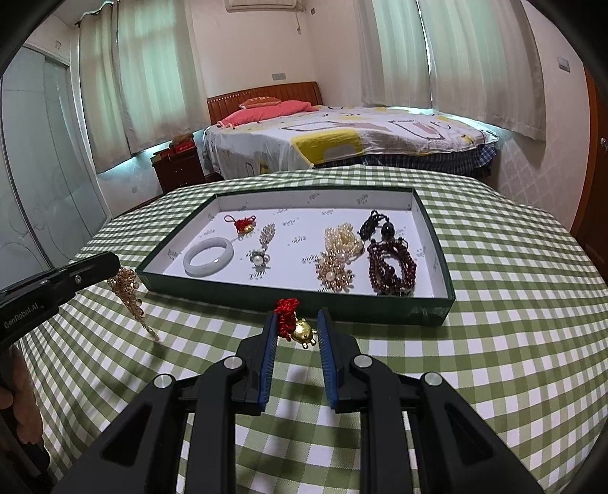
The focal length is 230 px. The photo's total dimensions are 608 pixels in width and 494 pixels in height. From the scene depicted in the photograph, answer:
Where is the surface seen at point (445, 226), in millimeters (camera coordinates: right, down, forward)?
(210, -49, 276)

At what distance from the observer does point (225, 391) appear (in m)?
0.07

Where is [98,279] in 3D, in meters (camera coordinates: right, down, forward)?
(-0.140, 0.013, 0.122)

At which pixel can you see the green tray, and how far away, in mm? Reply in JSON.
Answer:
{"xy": [414, 310], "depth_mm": 159}

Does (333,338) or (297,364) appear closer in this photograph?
(333,338)

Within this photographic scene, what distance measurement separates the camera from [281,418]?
0.432 feet

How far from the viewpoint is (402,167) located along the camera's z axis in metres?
0.73

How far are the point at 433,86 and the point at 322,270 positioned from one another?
187.9 cm

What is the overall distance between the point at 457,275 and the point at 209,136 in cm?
219.2

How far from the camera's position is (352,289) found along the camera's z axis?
215 millimetres

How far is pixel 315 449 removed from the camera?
0.11 m

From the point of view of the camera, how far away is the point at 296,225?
32.2 centimetres

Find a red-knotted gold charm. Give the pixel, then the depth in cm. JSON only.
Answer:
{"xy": [295, 323], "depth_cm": 12.9}

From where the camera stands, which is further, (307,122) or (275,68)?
(275,68)

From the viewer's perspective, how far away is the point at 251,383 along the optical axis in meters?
0.07

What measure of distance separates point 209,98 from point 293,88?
101.2cm

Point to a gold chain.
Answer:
(131, 295)

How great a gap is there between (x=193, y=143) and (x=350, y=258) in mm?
2243

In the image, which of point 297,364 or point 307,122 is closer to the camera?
point 297,364

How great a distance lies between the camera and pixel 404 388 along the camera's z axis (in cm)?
6.8
